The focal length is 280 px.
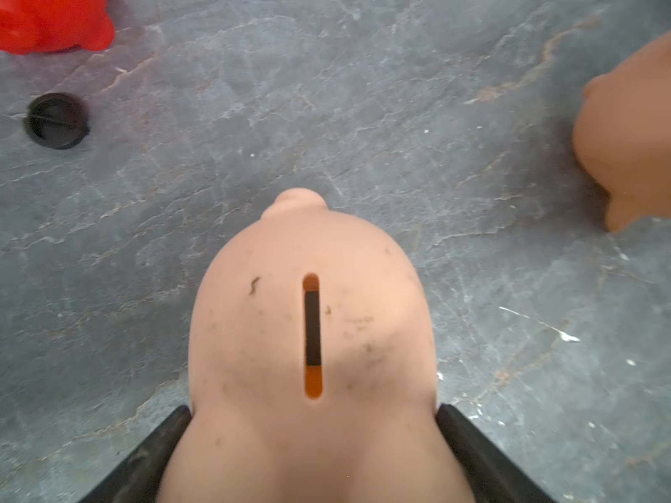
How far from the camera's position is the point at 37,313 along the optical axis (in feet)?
0.511

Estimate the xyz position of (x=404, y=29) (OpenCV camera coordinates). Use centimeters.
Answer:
(5.6, -17.3, 24.2)

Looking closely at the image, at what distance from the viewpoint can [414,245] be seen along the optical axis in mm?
214

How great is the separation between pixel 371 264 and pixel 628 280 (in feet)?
0.902

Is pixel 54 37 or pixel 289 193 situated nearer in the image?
pixel 289 193

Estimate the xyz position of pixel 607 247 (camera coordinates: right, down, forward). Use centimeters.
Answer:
(22.0, -0.3, 24.8)

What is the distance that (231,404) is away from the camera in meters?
0.074

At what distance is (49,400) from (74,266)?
2.94 inches

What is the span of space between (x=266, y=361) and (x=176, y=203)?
15.0 centimetres

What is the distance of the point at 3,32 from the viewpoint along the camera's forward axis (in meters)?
0.133

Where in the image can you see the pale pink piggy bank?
(311, 331)

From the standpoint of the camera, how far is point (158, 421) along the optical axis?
161 mm

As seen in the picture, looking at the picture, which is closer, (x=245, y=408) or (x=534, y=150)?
(x=245, y=408)

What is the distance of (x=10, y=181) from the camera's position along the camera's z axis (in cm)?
16.3

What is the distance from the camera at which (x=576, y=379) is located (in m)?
0.224

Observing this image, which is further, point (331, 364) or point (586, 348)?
point (586, 348)

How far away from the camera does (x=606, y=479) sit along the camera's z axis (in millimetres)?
217

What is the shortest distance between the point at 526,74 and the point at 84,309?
1.243ft
